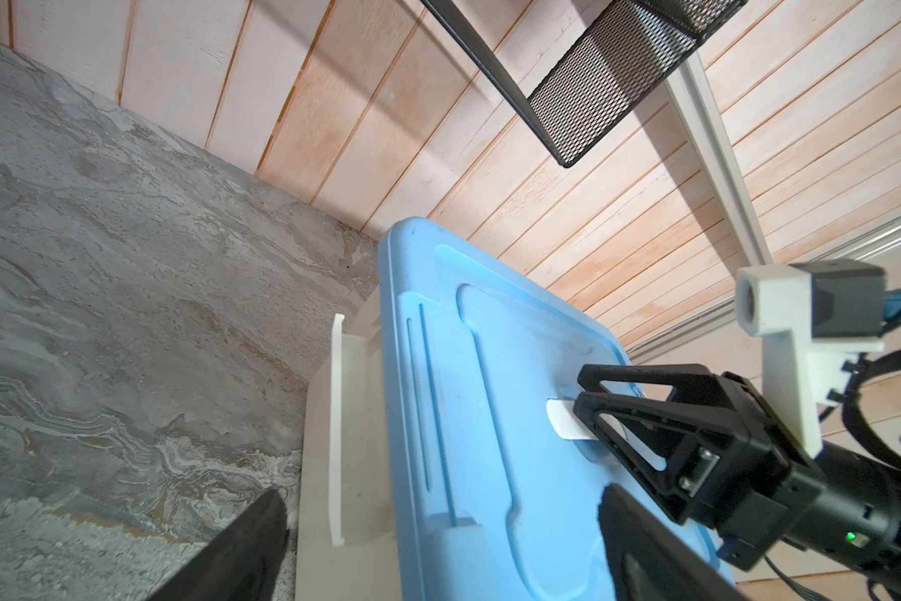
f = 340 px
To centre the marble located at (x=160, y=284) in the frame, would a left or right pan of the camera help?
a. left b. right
a. left
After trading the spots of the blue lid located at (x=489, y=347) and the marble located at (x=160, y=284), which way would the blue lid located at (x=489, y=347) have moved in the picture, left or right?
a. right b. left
b. left
